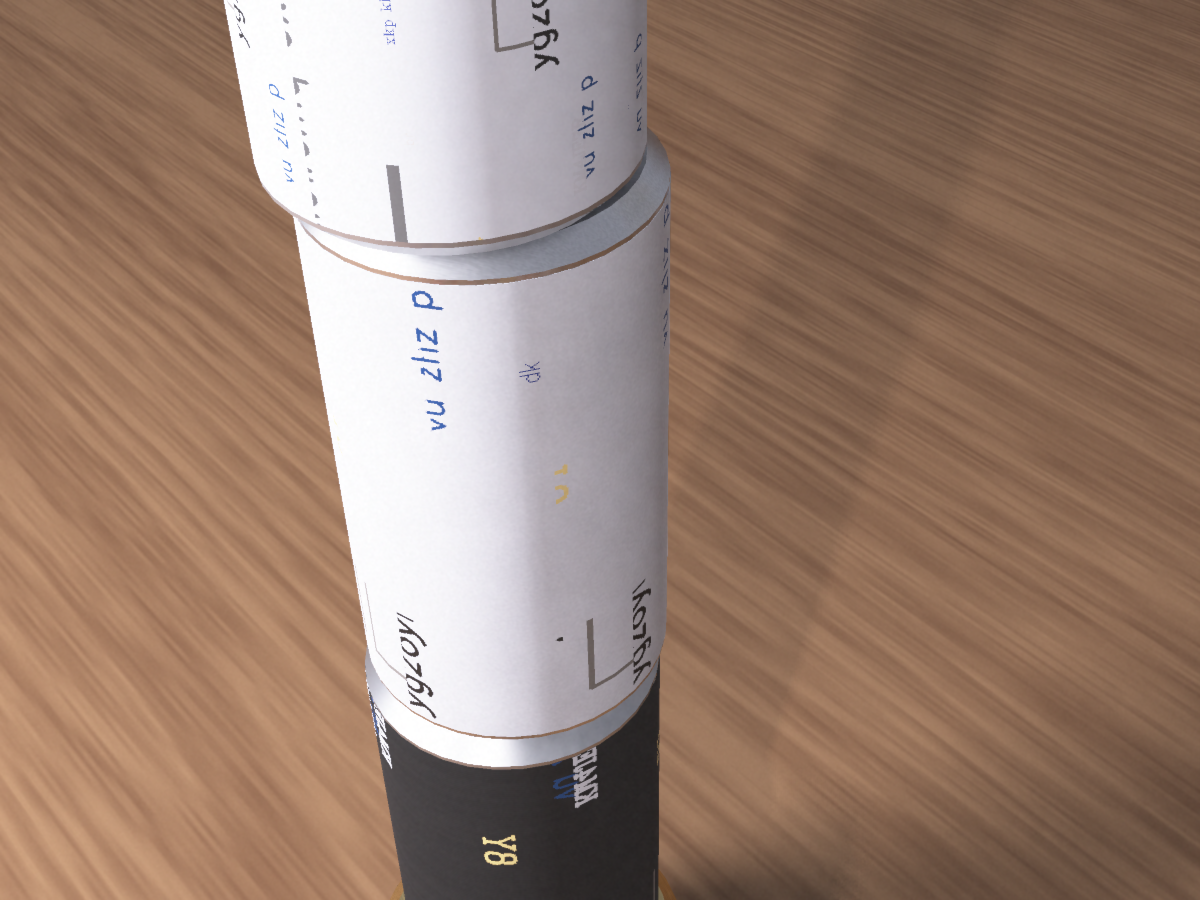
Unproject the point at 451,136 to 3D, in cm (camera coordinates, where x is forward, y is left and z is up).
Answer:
(22.9, 2.2, 4.6)

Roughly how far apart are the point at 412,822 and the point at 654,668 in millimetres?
66

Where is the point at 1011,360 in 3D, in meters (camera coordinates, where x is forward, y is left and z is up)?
(0.736, -0.192, 0.042)

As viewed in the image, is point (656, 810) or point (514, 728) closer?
point (514, 728)

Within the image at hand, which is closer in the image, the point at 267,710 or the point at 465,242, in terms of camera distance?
the point at 465,242

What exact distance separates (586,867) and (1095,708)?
0.286 metres

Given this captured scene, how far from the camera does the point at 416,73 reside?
223 mm

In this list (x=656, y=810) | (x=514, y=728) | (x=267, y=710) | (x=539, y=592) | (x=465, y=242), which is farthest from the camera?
(x=267, y=710)

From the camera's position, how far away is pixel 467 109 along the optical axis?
22.7 centimetres

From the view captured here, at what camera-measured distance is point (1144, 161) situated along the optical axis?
869mm

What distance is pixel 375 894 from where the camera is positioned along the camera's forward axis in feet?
1.718

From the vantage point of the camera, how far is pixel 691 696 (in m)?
0.586

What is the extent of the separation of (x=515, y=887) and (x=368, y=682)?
59 mm

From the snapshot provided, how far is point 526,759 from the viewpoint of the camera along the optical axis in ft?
1.078

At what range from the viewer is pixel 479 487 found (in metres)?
0.278

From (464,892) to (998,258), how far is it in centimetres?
53.4

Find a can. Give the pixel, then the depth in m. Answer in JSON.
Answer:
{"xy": [506, 460], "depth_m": 0.274}

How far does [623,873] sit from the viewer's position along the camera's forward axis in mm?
371
